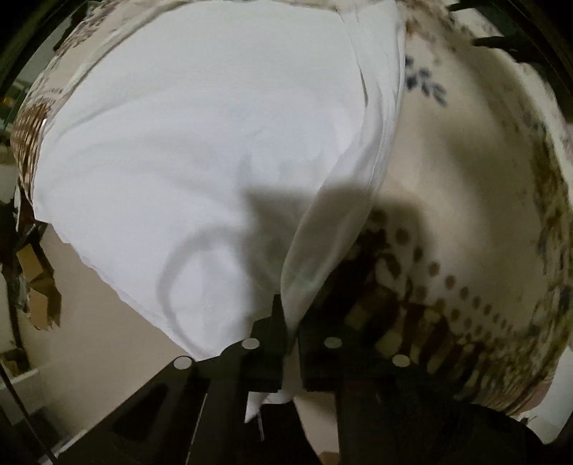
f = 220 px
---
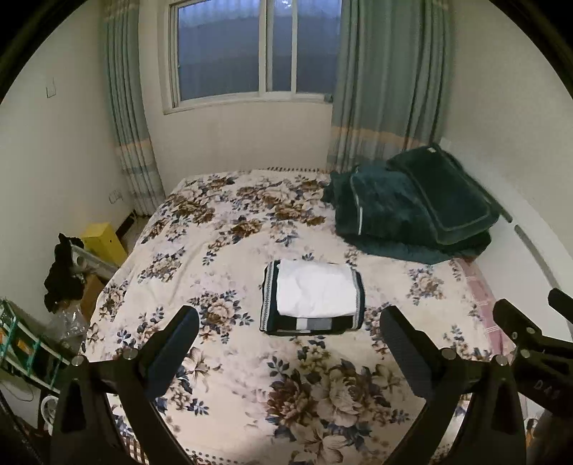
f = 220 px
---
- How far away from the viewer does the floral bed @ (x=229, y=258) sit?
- about 88.8 centimeters
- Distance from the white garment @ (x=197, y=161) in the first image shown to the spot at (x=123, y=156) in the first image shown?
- about 7.2 centimeters
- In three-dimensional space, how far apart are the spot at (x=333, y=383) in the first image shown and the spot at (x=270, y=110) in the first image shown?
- about 14.6 centimeters
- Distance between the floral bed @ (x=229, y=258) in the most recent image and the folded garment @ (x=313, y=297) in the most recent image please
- about 44.2 centimeters
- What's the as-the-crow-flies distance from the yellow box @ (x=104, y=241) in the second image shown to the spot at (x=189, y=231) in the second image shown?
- about 94.8 centimeters
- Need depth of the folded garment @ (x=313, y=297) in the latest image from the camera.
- about 59.6 centimeters
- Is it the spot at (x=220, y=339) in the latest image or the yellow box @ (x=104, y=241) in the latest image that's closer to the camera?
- the spot at (x=220, y=339) in the latest image
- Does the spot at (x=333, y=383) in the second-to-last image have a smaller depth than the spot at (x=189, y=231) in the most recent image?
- yes
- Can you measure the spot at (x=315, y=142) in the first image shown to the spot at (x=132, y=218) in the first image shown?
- about 13.5 centimeters
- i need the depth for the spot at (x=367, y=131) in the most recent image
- about 143.7 centimeters
